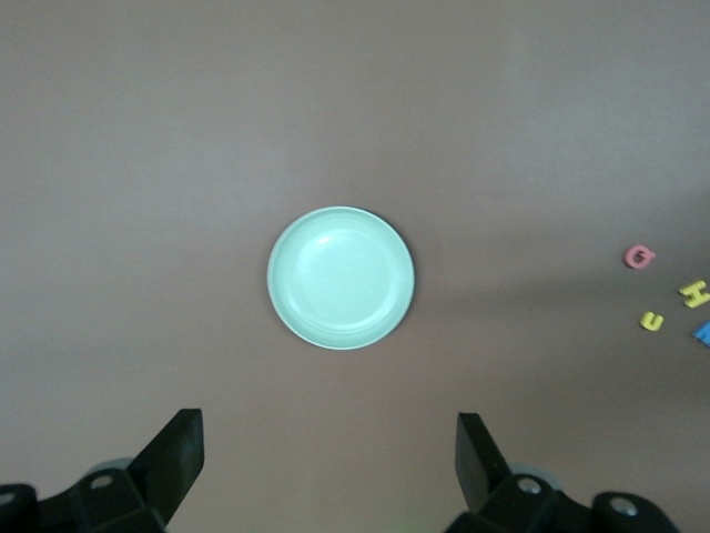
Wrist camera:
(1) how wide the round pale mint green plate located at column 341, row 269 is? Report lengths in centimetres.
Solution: ~20.2 centimetres.
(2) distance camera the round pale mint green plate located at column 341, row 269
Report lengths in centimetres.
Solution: ~61.2 centimetres.
